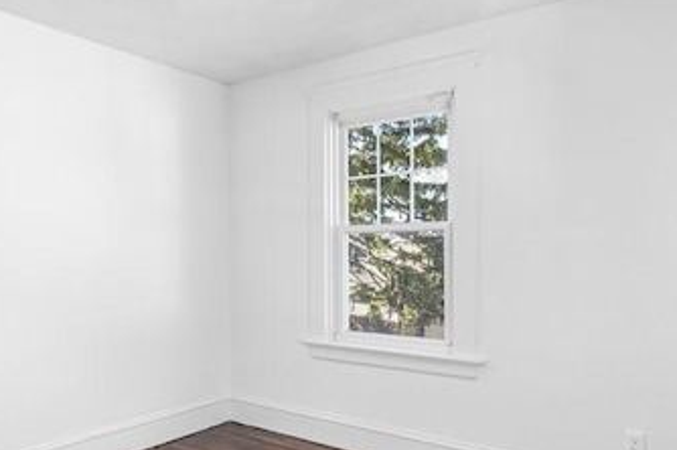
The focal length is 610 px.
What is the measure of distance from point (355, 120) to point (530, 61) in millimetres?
1109

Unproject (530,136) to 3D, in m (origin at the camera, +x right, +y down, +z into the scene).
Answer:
(0.97, -0.45, 3.48)

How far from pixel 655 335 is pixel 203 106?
3087mm

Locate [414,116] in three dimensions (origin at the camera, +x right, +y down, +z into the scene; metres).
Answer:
(0.43, -0.65, 3.91)

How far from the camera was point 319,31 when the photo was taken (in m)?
3.64

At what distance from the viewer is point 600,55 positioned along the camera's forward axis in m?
3.31

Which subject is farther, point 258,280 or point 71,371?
point 258,280

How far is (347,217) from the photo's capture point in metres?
4.17

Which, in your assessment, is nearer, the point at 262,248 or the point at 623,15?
the point at 623,15

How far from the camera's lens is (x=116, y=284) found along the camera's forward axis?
143 inches

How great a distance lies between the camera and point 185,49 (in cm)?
380

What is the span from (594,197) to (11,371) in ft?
10.3

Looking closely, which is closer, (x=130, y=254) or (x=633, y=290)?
(x=633, y=290)

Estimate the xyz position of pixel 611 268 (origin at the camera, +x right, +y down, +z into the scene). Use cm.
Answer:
(129, 23, 324)

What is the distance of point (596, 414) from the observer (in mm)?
3214

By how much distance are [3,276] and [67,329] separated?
514mm

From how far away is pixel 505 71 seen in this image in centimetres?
355

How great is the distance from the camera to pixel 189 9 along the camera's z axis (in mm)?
3199

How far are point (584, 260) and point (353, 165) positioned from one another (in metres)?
1.54

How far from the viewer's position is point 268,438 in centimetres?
408

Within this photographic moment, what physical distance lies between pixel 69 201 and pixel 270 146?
60.7 inches
